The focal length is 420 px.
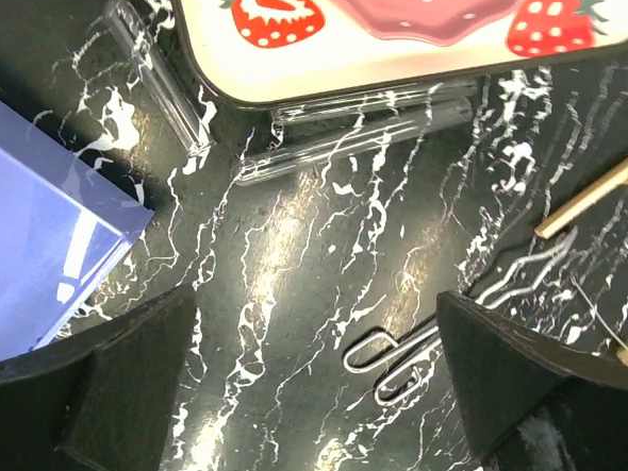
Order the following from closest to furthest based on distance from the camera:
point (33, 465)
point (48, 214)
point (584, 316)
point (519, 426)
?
point (33, 465)
point (519, 426)
point (48, 214)
point (584, 316)

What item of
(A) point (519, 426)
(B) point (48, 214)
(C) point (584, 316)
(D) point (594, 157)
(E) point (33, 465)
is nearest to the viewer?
(E) point (33, 465)

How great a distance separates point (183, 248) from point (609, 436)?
11.23 inches

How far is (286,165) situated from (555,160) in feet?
0.74

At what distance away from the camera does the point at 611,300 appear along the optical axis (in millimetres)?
397

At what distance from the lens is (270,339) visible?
1.124 feet

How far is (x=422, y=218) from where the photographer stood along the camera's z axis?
13.22 inches

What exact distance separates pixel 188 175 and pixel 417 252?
0.19 m

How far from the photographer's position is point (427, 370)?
38.1 centimetres

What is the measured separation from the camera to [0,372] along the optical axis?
0.07m

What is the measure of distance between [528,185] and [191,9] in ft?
0.94

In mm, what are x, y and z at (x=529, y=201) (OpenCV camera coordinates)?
(184, -29, 349)

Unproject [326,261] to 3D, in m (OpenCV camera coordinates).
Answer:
(0.010, 0.020, 0.331)

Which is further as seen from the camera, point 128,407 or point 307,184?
point 307,184

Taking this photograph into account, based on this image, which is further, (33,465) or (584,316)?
(584,316)

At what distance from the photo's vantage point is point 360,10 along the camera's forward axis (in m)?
0.27

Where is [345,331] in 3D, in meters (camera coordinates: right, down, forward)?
(0.027, 0.082, 0.353)

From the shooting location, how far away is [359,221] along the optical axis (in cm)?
32.7

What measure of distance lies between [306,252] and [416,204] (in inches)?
3.79

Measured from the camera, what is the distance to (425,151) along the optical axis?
320 millimetres

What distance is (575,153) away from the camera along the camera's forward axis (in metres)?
0.34

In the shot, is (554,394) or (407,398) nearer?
(554,394)

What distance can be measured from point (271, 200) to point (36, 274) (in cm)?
17.3
